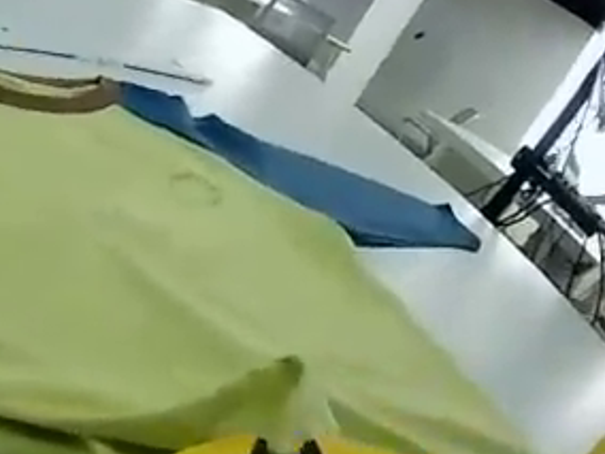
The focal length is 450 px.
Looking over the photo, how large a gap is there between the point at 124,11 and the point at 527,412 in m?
0.698

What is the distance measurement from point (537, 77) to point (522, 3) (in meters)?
0.866

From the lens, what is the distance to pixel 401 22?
165.58 inches

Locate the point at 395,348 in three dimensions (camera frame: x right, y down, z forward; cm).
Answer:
(5.3, 6.9, 24.7)

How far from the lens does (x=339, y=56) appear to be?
4036mm

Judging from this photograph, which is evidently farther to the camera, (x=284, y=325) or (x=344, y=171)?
(x=344, y=171)

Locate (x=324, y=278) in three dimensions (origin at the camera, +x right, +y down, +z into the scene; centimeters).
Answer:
(1.3, 3.0, 26.5)

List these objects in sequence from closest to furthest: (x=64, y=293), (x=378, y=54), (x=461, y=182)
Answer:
(x=64, y=293) < (x=461, y=182) < (x=378, y=54)

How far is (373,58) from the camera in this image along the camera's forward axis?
4358 mm

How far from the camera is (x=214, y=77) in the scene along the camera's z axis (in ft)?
1.680

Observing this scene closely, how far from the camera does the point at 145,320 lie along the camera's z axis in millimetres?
164

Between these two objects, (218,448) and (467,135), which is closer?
(218,448)

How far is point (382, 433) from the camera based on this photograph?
0.183 metres

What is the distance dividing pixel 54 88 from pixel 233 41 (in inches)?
22.11

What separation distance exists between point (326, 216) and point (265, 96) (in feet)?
0.990

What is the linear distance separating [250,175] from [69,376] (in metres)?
0.222

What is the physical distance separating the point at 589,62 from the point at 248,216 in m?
4.947

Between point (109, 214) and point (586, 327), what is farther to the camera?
point (586, 327)

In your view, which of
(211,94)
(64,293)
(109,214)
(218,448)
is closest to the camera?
(218,448)

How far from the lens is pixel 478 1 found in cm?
428.1

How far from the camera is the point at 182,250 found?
21.3cm

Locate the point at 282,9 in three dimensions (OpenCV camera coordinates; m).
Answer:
(-0.122, -1.461, 2.769)

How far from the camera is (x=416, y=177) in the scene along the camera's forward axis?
2.153 ft
